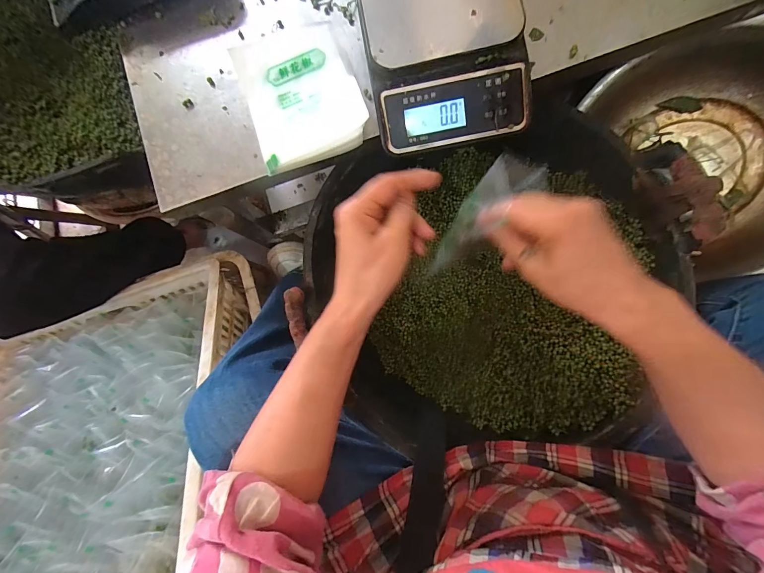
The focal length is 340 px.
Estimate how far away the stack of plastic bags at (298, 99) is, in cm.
36.4
